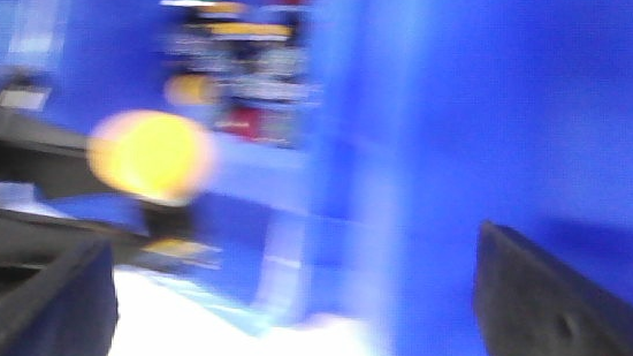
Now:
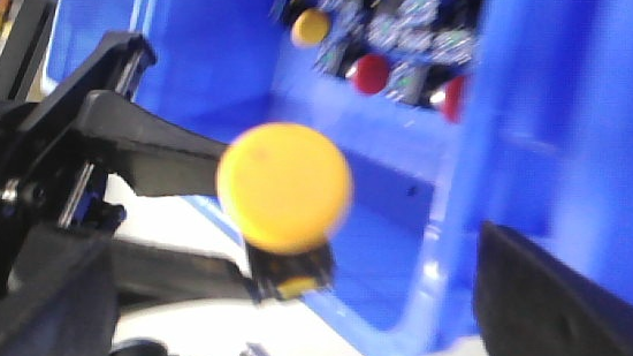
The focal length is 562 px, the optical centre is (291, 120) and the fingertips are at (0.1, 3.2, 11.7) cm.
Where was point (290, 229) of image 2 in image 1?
[171, 186]
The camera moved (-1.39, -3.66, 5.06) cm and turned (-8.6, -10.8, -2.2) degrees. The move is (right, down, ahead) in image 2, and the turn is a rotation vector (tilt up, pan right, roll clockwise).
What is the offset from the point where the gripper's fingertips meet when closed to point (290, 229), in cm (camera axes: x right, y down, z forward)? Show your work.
Same point in image 1: (171, 186)
Lens distortion: small
Corrected for the turn = (171, 186) rotated by (8.6, 10.8, 2.2) degrees = (278, 98)
Disparity in y = 98 - 229 = -131 px
Pixels from centre = 98 - 120 = -22 px
Depth = (focal length · move down - pixels from centre · move ahead) / disparity = (562 · (-3.66) - (-22) · 5.06) / (-131) = (-2056.92 - (-111.32)) / (-131) = -1945.6 / (-131) = 14.9 cm
Right of the camera = (x - centre x) · depth / focal length = (290 - 291) · 14.9 / 562 = 0.0 cm
Down from the camera = (y - centre y) · depth / focal length = (229 - 120) · 14.9 / 562 = 2.9 cm
From the fingertips = (right, down, depth) - fingertips = (0.0, 2.9, 14.9) - (0.1, 3.2, 11.7) = (-0.1, -0.3, 3.2) cm
If I closed now, would that point be between the fingertips? no
